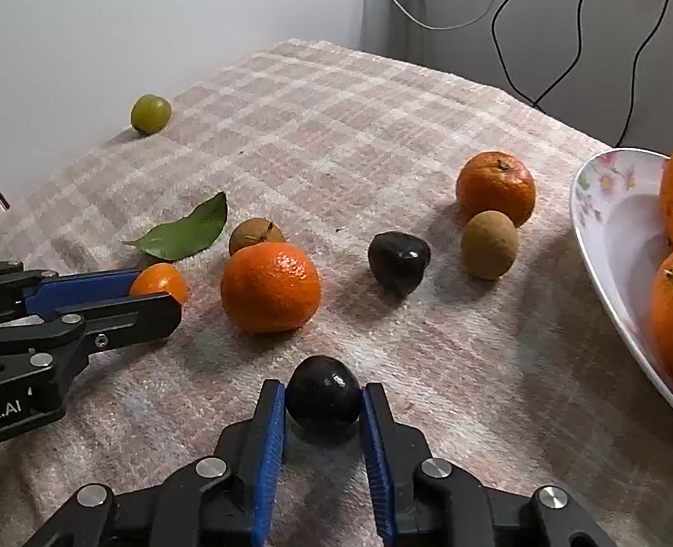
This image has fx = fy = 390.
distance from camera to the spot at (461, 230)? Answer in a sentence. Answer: It's 0.184 m away.
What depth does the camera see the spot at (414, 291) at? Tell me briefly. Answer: Roughly 0.159 m.
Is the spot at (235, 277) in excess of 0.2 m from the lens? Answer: No.
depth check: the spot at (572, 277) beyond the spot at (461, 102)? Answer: No.
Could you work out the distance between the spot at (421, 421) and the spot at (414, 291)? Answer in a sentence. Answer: I'd say 0.054 m.
